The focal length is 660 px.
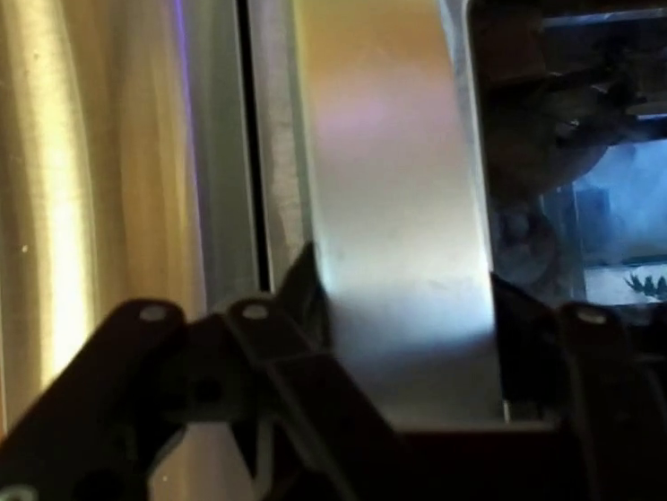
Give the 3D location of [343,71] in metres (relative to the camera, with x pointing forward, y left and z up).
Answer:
(0.148, -0.002, 0.040)

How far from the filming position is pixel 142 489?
0.085 m

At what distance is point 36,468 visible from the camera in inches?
3.25

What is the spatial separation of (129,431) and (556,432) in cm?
6.0

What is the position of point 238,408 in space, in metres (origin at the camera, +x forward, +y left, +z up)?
(0.120, 0.018, -0.029)

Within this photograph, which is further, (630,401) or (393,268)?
(393,268)

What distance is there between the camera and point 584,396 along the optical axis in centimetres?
9.9

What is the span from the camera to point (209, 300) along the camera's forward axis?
0.664 feet

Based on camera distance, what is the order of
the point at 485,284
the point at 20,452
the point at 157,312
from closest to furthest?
the point at 20,452 < the point at 157,312 < the point at 485,284

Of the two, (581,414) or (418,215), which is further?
(418,215)

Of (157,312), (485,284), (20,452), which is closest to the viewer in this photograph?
(20,452)

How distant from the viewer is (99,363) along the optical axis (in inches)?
4.12

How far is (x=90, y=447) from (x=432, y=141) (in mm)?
95

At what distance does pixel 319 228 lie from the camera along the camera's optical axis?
142 mm

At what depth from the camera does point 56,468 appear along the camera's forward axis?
8.3cm

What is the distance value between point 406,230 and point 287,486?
0.069 m

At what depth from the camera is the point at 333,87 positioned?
0.147m

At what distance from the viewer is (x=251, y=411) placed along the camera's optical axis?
0.119 meters

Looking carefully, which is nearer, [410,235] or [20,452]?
[20,452]

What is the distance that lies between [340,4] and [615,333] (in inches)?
3.55

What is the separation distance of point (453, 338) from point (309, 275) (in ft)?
0.106

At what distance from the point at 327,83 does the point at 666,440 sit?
95 millimetres

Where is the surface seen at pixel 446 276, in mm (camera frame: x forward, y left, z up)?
(141, -23, -5)
